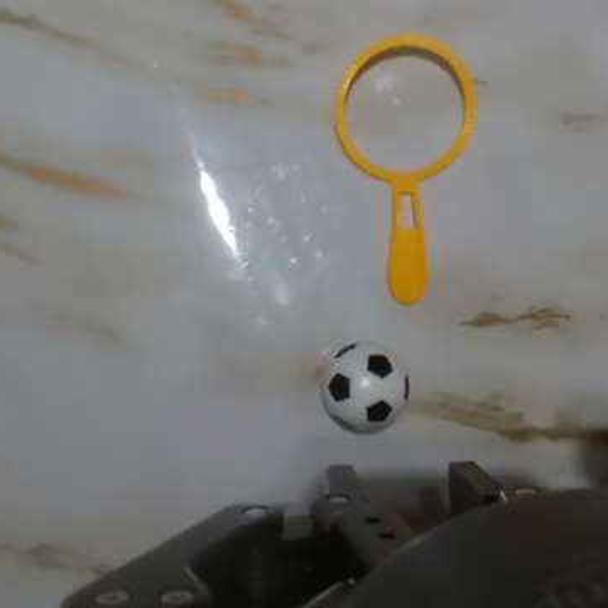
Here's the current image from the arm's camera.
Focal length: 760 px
In reality, the ball is 36 mm wide.
Measured from the camera, the ball is 294 mm away.
